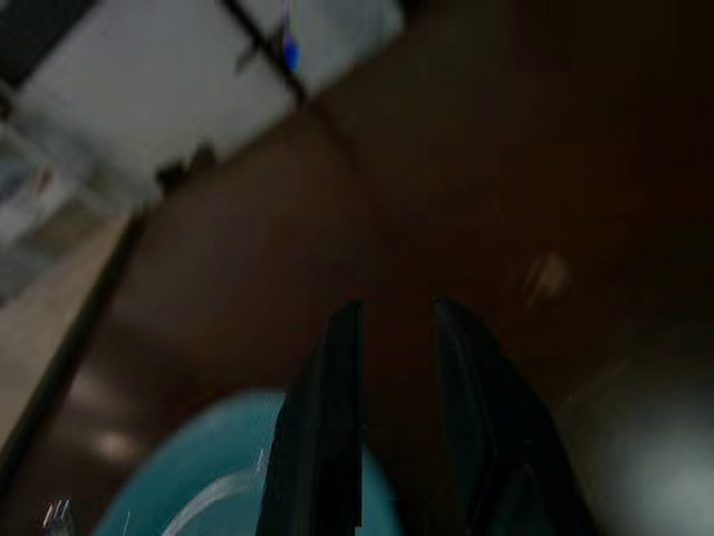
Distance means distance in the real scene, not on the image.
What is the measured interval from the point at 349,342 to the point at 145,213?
28.91 inches

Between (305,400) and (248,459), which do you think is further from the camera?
(248,459)

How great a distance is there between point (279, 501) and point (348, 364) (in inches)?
1.04

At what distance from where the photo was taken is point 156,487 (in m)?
0.262

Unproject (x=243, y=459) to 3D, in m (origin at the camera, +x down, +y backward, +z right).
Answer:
(0.108, -0.247, -0.061)

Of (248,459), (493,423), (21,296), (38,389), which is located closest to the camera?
(493,423)

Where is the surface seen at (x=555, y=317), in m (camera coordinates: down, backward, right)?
(0.026, -0.206, 0.091)

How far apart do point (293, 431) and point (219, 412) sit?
20.7cm

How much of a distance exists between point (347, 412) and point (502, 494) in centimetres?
2.6

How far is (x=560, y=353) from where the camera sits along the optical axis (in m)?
0.194

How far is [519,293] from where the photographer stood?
0.225 m

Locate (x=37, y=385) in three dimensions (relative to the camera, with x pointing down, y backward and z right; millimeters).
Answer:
(138, -498, -351)

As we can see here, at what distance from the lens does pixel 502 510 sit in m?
0.067

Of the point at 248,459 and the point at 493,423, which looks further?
the point at 248,459

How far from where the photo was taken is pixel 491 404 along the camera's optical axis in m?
0.072

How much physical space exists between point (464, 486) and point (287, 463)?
0.094 ft

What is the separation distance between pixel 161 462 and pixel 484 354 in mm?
253

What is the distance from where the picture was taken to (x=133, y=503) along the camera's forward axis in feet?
0.854

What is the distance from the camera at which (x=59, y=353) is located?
53.4 centimetres

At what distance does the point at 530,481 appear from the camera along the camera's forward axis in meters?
0.064

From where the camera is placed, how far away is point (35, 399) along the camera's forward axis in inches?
19.32

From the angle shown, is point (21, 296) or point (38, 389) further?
point (21, 296)

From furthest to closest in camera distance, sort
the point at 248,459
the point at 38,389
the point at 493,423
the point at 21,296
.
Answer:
the point at 21,296, the point at 38,389, the point at 248,459, the point at 493,423
